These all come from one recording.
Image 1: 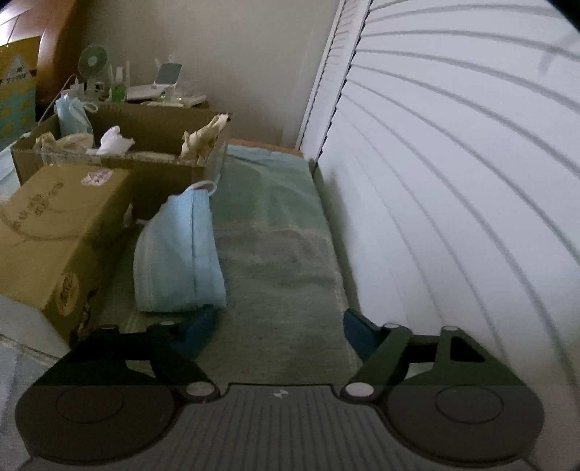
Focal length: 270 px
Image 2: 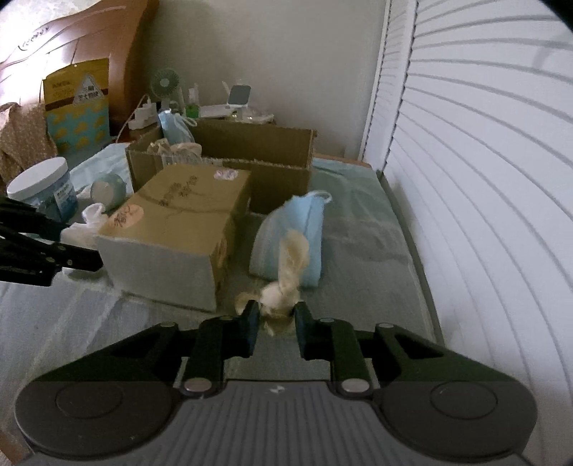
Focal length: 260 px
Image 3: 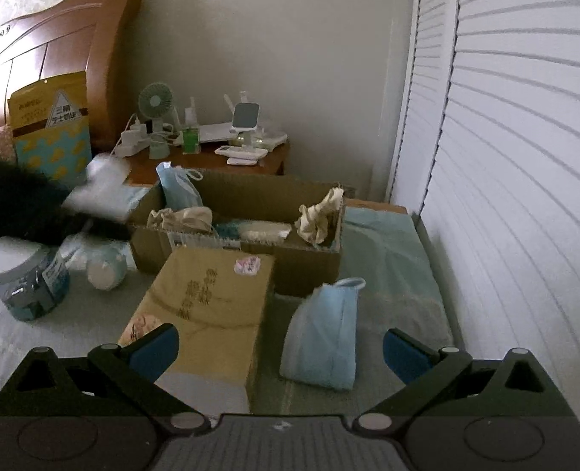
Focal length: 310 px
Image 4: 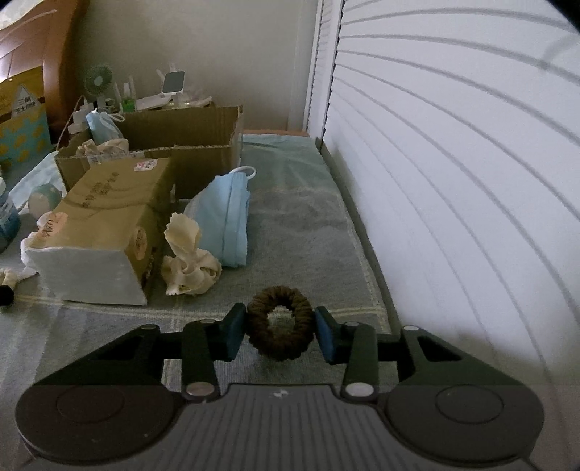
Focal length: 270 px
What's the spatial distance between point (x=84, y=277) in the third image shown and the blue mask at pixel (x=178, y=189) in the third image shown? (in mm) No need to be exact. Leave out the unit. 157
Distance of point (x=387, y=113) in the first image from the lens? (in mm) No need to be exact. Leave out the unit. 208
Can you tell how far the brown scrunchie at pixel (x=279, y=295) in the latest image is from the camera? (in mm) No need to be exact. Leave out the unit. 140
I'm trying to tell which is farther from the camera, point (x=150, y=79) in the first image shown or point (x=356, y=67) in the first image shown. point (x=150, y=79) in the first image shown
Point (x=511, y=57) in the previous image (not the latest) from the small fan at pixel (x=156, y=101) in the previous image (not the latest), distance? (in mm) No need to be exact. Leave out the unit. 795
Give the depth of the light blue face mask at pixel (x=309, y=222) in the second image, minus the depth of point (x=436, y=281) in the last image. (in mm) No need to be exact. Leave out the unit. 74
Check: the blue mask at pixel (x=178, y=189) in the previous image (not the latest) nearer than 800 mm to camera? Yes
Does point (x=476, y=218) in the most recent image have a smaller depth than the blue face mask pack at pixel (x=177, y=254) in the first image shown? Yes
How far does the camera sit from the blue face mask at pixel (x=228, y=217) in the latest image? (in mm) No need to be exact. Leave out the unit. 209
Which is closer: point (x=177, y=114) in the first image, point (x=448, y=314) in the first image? point (x=448, y=314) in the first image
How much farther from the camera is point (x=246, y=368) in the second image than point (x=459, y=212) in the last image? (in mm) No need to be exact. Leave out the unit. 28
